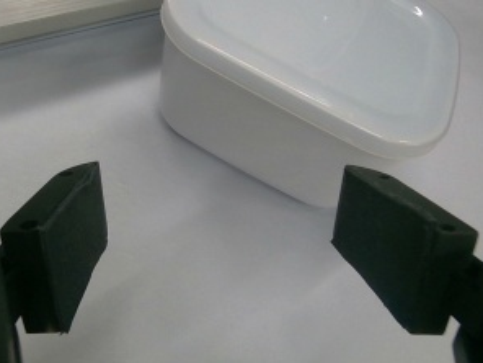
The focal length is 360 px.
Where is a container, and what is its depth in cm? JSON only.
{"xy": [309, 85], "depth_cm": 13.3}
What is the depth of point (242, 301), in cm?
15.2
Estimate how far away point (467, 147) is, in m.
0.23
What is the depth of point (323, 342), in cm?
15.1
